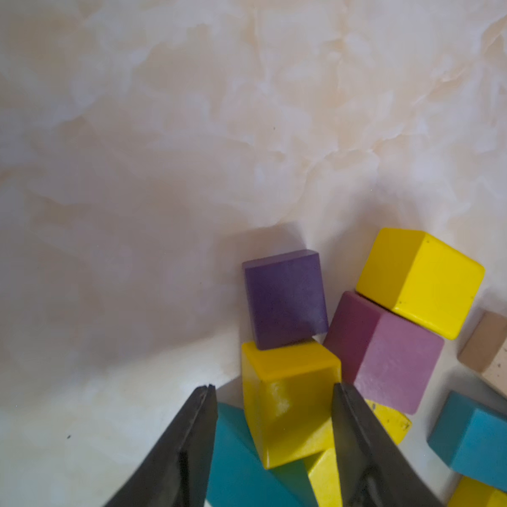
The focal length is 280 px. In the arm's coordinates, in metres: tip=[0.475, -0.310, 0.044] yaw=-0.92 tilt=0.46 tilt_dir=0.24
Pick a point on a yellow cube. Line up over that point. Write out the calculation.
Yellow cube: pixel (289, 408)
Going straight down, the gripper lands at: (271, 403)
Error right in the image ~ 0.006 m
Error up in the image ~ -0.001 m
Image right, in the arm's axes = (cos(yaw), sin(yaw)) = (cos(-0.92), sin(-0.92)) = (0.606, -0.796)
Image up, in the arm's axes = (-sin(yaw), cos(yaw)) = (0.796, 0.606)
Move = error right * image right + error up * image up = 0.006 * (0.606, -0.796) + (-0.001) * (0.796, 0.606) = (0.003, -0.005) m
Target = tip + move = (0.475, -0.310) + (0.003, -0.005) = (0.478, -0.315) m
Length of the move = sqrt(0.003**2 + (-0.005)**2) = 0.006 m
Already lined up (within 0.02 m)? 0.006 < 0.02, so yes
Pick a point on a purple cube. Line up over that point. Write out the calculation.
Purple cube: pixel (283, 303)
Going straight down, the gripper lands at: (271, 403)
Error right in the image ~ 0.008 m
Error up in the image ~ 0.028 m
Image right, in the arm's axes = (cos(yaw), sin(yaw)) = (cos(-0.92), sin(-0.92)) = (0.606, -0.796)
Image up, in the arm's axes = (-sin(yaw), cos(yaw)) = (0.796, 0.606)
Move = error right * image right + error up * image up = 0.008 * (0.606, -0.796) + 0.028 * (0.796, 0.606) = (0.027, 0.011) m
Target = tip + move = (0.475, -0.310) + (0.027, 0.011) = (0.502, -0.299) m
Length of the move = sqrt(0.027**2 + 0.011**2) = 0.029 m
Already lined up (within 0.02 m)? 0.029 >= 0.02, so no
